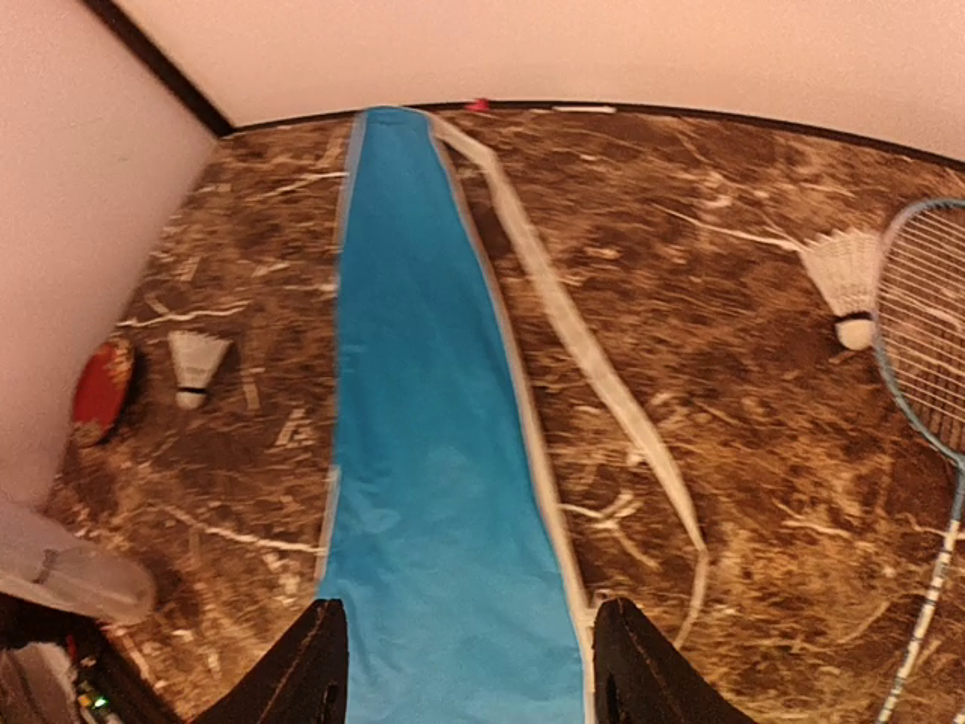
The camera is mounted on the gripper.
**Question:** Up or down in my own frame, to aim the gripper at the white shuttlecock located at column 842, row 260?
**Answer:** For pointing at the white shuttlecock located at column 842, row 260, the required vertical shift in the end effector's frame is up.

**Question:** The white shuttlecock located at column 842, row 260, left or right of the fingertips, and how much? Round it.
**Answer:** The left/right displacement of the white shuttlecock located at column 842, row 260 relative to the tool tip is 25 centimeters to the right.

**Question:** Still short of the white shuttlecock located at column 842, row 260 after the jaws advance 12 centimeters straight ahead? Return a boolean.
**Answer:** true

